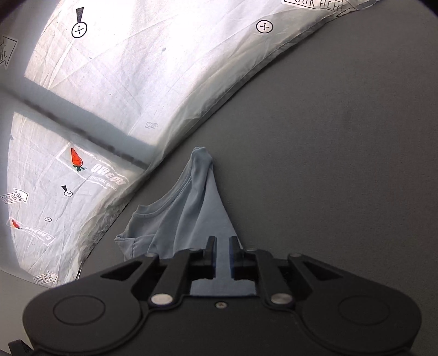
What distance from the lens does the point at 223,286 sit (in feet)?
0.50

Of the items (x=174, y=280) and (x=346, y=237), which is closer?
(x=174, y=280)

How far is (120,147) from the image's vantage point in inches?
14.00

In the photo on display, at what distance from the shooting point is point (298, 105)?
21.4 cm

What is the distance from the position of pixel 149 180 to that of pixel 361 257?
40.0cm

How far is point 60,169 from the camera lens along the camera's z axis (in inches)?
13.96

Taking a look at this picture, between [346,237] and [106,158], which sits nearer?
[346,237]

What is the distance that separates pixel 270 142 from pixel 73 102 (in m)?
0.33

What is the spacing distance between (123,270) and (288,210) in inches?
5.56

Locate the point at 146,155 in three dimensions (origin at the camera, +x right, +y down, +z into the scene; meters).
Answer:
(-0.156, -0.070, 0.388)

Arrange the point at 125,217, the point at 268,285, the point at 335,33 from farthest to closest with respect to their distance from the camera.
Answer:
the point at 125,217 → the point at 335,33 → the point at 268,285

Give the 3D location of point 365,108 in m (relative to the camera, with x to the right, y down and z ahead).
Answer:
(0.137, -0.078, 0.150)

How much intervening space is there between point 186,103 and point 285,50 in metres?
0.20

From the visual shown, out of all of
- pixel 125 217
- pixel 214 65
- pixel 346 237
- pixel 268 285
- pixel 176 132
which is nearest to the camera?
pixel 268 285

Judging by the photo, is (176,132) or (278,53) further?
(176,132)

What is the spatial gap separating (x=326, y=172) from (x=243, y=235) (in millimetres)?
97

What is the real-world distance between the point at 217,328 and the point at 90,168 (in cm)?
45.2

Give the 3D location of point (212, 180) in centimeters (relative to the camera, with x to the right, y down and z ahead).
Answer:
(-1.3, -1.2, 24.3)

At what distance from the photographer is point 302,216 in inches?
6.38

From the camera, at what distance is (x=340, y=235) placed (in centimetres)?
13.3

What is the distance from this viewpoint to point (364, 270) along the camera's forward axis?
10.9cm

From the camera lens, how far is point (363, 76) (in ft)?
0.53

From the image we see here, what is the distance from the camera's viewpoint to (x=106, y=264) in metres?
0.43
